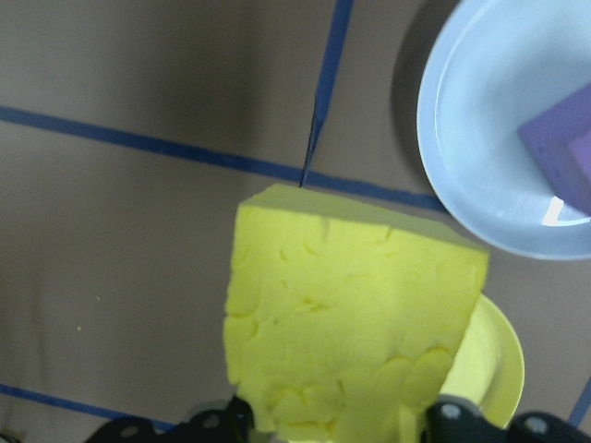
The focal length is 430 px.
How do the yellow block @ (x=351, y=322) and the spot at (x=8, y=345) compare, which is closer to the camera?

The yellow block @ (x=351, y=322)

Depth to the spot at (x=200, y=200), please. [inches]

11.6 in

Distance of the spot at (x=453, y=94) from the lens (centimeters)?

25.9 cm

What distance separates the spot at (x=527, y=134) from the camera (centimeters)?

25.7 cm

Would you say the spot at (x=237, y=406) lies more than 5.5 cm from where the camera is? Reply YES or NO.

YES

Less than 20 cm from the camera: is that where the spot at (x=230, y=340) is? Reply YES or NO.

YES

